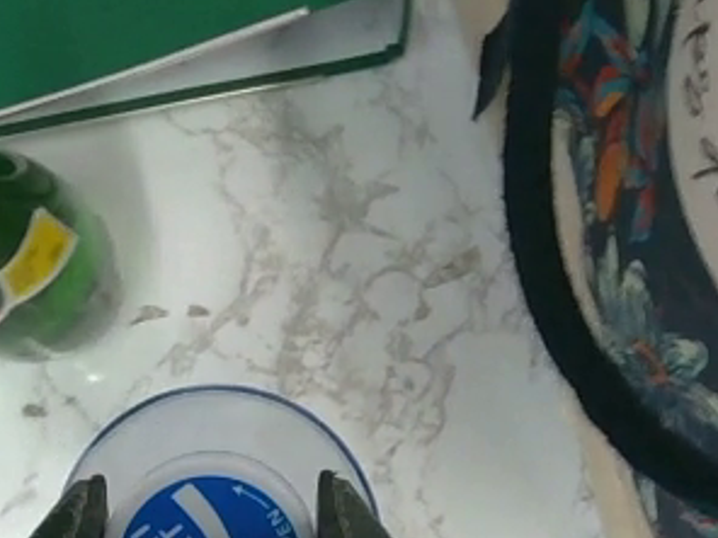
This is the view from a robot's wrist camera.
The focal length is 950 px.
camera range to pixel (112, 117) (cm): 40.2
camera range to pixel (369, 413) (cm): 38.7
camera range to pixel (25, 347) (cm): 31.5
camera range to pixel (42, 180) (cm): 29.3
camera range to pixel (44, 144) (cm): 39.7
camera range to pixel (265, 418) (cm): 15.4
pixel (265, 418)–pixel (25, 347) distance (cm): 19.0
pixel (394, 236)–pixel (112, 117) distance (cm): 12.8
